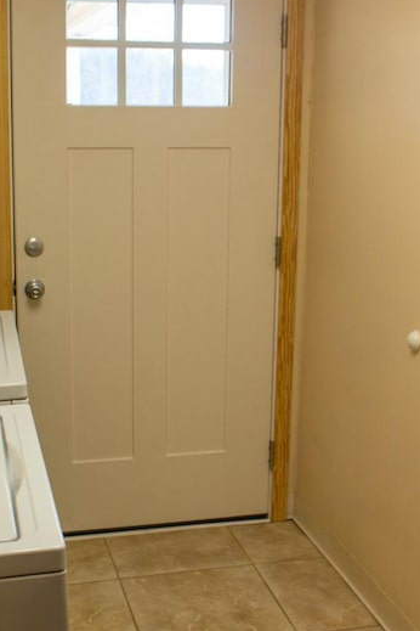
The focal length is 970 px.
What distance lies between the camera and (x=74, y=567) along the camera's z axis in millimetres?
3199

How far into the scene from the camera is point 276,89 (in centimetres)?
327

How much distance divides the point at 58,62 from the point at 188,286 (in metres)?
0.85

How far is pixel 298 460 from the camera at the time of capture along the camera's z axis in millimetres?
3552

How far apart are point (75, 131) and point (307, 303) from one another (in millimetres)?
995

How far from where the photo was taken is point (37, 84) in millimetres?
3065

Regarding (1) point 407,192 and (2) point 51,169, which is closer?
(1) point 407,192

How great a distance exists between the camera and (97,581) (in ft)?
10.2

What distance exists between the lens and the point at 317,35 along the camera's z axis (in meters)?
3.24

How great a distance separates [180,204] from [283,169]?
38 cm

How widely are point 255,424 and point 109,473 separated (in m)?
0.55

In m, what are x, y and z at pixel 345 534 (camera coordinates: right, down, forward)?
(0.44, 0.72, 3.16)

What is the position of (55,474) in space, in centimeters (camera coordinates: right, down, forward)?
(-54, 55, 334)

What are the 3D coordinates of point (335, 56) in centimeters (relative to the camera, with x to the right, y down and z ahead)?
(40, -83, 310)

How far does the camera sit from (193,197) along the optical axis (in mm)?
3274

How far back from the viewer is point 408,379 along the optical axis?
2698 mm

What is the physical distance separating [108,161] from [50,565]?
1.92 metres

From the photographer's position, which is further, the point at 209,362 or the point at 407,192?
the point at 209,362

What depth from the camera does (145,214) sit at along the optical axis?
3239 millimetres

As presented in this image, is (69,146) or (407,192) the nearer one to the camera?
(407,192)

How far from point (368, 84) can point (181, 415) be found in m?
1.30
